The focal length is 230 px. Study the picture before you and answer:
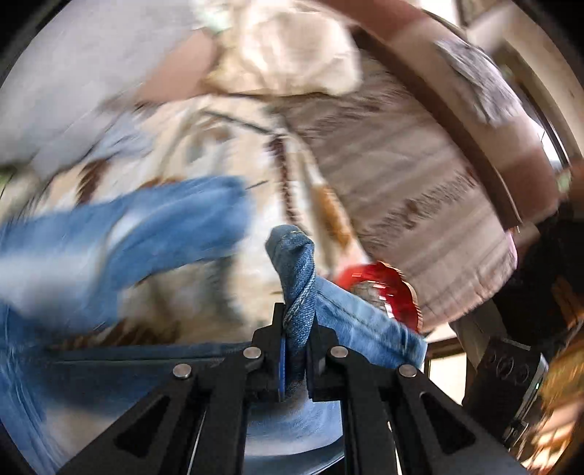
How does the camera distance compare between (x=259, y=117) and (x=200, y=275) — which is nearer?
(x=200, y=275)

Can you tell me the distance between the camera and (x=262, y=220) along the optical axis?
0.289 meters

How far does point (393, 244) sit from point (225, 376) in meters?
0.410

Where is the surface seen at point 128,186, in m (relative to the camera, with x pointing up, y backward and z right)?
(0.076, -0.204, -0.190)

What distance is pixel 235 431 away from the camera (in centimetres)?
4.3

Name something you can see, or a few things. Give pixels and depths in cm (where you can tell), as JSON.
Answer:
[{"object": "cream rug", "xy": [204, 153], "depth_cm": 27.6}, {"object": "brown-edged sofa", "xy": [430, 120], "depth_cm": 36.7}, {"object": "red bowl", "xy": [383, 292]}, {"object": "jeans", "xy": [292, 277]}]

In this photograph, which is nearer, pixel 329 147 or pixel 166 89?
pixel 166 89

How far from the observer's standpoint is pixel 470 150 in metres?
0.349

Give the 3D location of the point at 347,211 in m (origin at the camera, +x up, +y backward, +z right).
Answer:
(0.079, -0.434, 0.113)

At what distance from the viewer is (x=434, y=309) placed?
1.229 feet

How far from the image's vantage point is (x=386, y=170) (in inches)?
15.90

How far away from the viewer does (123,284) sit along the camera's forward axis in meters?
0.172

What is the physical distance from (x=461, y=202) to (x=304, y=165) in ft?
1.098

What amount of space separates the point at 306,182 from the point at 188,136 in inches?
8.02

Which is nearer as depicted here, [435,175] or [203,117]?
[203,117]

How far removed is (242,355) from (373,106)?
0.527 metres

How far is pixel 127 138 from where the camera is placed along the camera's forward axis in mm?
208

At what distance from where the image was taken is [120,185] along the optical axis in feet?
0.647
